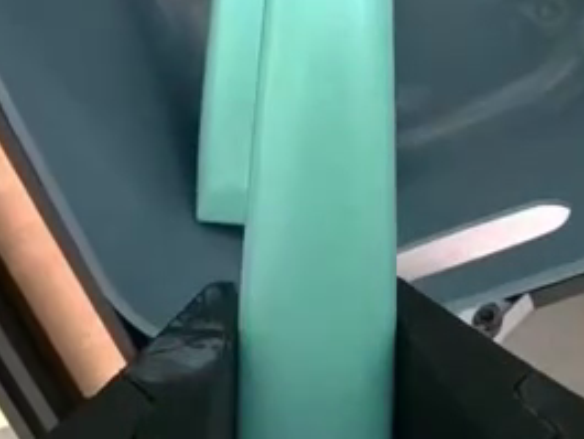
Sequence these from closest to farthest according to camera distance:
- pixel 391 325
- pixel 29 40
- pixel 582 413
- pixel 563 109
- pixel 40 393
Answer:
pixel 582 413 < pixel 391 325 < pixel 29 40 < pixel 563 109 < pixel 40 393

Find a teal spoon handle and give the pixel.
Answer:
(314, 113)

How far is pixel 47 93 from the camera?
183 mm

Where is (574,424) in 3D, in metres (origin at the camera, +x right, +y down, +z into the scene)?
(0.024, 0.018, 0.064)

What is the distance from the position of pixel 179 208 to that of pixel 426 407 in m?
0.15

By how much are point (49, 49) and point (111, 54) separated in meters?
0.02

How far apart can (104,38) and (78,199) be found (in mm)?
52

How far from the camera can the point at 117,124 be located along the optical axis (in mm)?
205

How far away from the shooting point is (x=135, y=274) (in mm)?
196

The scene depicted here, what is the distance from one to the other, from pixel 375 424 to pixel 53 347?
220mm

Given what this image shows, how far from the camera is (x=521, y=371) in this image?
75mm

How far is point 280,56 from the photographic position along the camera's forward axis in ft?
0.31

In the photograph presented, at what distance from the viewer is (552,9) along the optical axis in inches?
8.44

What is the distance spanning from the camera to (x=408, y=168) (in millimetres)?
226

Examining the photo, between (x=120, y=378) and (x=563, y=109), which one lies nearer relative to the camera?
(x=120, y=378)

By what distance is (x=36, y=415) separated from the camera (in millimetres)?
277

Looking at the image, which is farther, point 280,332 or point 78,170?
point 78,170

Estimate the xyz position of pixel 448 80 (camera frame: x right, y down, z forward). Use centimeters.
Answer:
(4.8, -4.3, 22.5)
